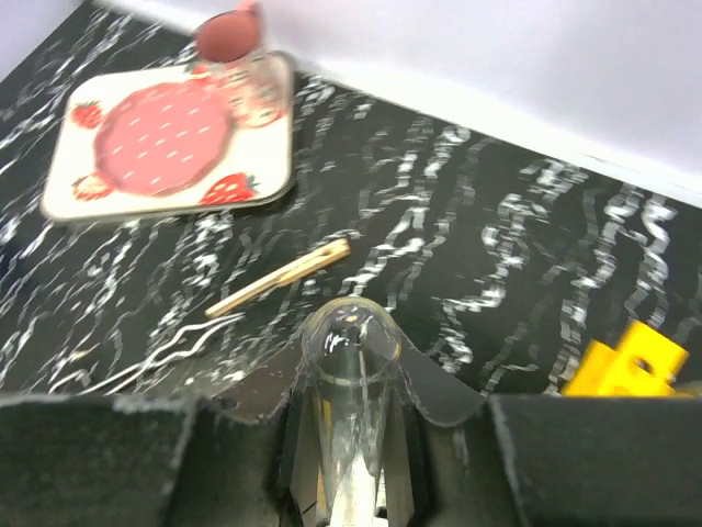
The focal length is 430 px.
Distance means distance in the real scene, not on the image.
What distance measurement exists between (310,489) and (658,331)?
1.557 ft

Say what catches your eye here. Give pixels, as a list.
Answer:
- thin clear glass test tube (349, 351)

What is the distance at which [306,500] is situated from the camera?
86 mm

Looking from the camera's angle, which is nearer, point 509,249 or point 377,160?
point 509,249

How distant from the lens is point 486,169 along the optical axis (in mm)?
538

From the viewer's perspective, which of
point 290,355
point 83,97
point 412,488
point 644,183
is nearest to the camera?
point 412,488

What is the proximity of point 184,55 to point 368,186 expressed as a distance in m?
0.398

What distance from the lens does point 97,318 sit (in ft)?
1.706

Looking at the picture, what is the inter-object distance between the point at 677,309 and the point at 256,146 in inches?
21.12

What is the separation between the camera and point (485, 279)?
48.4 centimetres

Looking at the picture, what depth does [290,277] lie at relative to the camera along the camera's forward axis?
19.68 inches

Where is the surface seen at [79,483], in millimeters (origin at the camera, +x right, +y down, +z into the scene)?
(-19, 15, 30)

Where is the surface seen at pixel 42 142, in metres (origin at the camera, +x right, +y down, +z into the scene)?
(-0.476, -0.191, 0.645)

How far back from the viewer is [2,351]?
1.698 feet

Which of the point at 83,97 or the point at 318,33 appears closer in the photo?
the point at 318,33

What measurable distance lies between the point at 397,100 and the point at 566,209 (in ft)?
0.878

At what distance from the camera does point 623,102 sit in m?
0.460

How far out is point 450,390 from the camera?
8.1 centimetres
